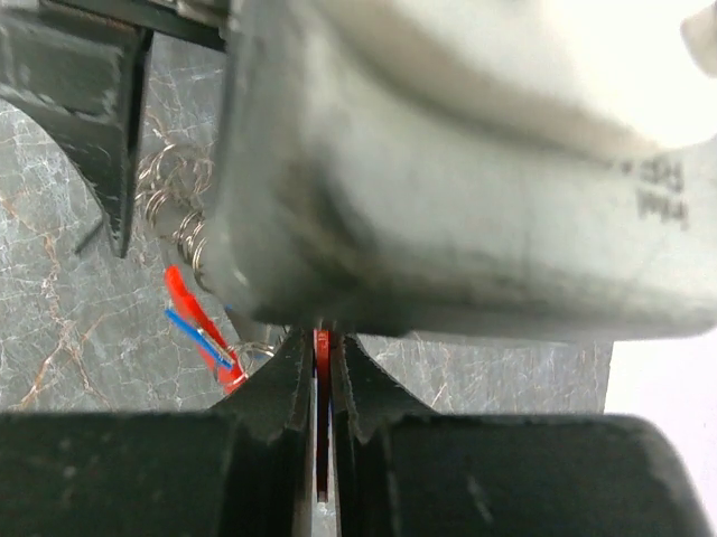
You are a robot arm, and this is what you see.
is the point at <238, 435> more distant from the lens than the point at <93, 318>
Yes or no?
no
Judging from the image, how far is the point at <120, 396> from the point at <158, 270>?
3.3 in
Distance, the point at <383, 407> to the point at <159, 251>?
10.0 in
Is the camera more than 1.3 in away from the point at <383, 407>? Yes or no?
yes
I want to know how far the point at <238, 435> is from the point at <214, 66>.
12.1 in
